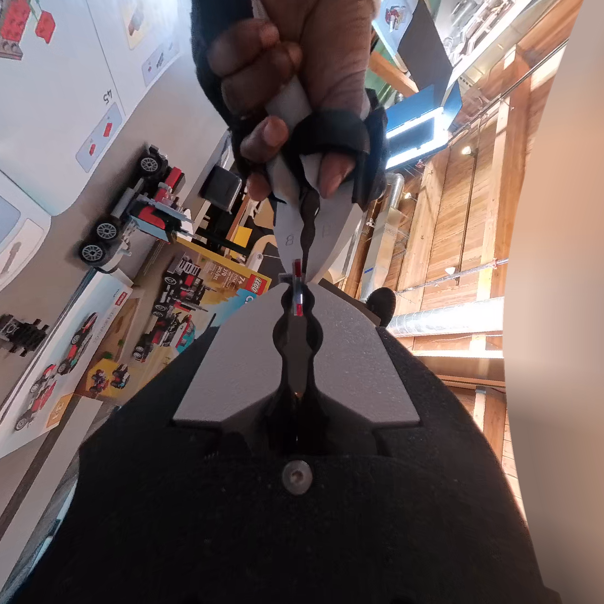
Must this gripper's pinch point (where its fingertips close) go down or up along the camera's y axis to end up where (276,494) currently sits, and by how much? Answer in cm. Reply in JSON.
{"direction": "down", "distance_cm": 4.4}

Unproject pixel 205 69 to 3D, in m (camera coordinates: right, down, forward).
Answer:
(-0.052, -0.126, 0.137)

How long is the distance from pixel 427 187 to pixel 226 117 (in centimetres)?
500.6

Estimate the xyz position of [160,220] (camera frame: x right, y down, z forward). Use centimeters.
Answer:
(-13.9, -8.0, 25.0)

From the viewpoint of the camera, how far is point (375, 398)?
0.230 feet

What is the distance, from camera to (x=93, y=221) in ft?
0.746

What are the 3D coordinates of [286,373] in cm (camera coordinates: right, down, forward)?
(-0.5, 2.2, 7.8)

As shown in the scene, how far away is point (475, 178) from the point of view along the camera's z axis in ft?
12.570

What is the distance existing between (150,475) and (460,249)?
4223 mm

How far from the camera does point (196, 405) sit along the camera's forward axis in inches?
2.65

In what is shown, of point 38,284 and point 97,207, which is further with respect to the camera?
point 97,207

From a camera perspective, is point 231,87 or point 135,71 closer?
point 231,87

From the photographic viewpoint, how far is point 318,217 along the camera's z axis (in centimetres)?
15.3

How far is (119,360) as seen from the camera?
359 mm

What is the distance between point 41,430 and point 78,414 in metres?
0.125

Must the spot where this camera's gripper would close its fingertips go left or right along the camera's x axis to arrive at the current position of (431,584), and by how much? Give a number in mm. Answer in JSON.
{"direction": "right", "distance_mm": 22}

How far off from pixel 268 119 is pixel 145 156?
196 millimetres

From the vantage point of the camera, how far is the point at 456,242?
365.7 centimetres

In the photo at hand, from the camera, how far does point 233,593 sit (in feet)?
0.122

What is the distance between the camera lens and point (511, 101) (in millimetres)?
3292

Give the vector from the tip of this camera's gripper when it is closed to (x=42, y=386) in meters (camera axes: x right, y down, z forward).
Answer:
(-0.265, 0.095, 0.116)

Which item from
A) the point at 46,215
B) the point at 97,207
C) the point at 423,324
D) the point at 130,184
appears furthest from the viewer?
the point at 423,324

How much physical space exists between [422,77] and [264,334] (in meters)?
1.363

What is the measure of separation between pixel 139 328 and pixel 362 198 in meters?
0.368

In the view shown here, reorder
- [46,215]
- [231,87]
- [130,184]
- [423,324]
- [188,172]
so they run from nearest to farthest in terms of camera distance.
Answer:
1. [231,87]
2. [46,215]
3. [130,184]
4. [188,172]
5. [423,324]

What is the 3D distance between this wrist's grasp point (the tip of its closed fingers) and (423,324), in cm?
265.5
